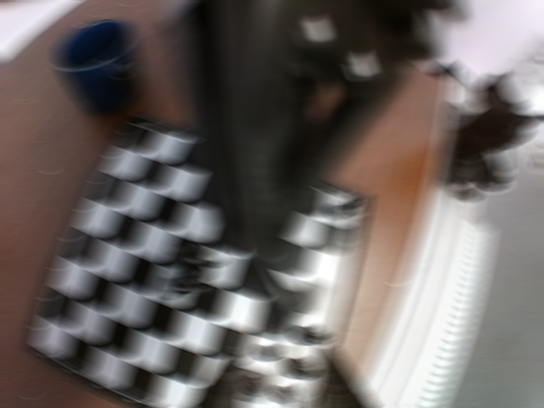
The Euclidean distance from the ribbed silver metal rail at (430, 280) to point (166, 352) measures 300mm.
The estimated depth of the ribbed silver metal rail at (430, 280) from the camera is 310mm.
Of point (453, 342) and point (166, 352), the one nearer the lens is point (166, 352).
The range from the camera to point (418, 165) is 364mm.
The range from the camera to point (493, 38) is 379mm.
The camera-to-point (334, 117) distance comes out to 89mm.
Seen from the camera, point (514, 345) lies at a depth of 303mm.
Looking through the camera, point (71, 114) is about 282mm away.
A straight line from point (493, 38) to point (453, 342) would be 546mm long.
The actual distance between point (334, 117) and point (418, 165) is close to 327mm.
